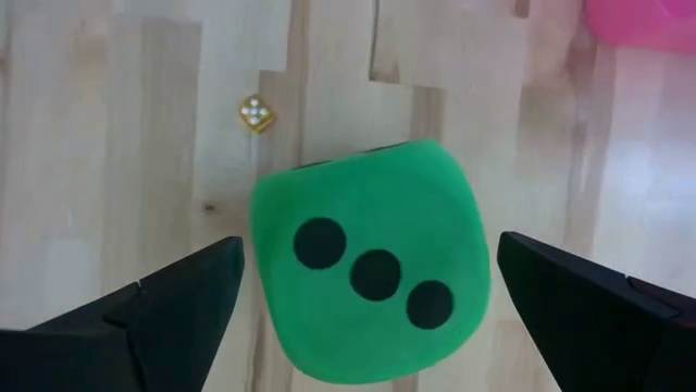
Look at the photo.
Query: Compute the depth of pixel (235, 192) in camera coordinates.
[1] 188 millimeters
[2] 355 millimeters
[3] 99 millimeters
[4] 53 millimeters
Result: [1] 188 millimeters
Query: Is the camera more than 25 millimeters away from pixel (669, 313)?
[1] Yes
[2] No
Result: [1] Yes
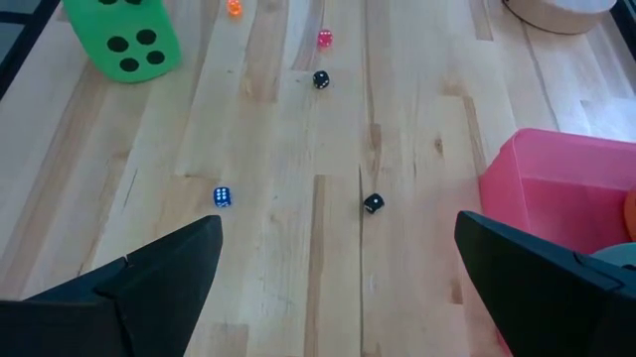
Query: Compute the depth of pixel (305, 50) in camera coordinates.
[1] 1318 millimeters
[2] 381 millimeters
[3] 205 millimeters
[4] 709 millimeters
Result: [2] 381 millimeters
Query: Is the camera more than 170 millimeters away from pixel (484, 289)?
[1] Yes
[2] No
Result: [2] No
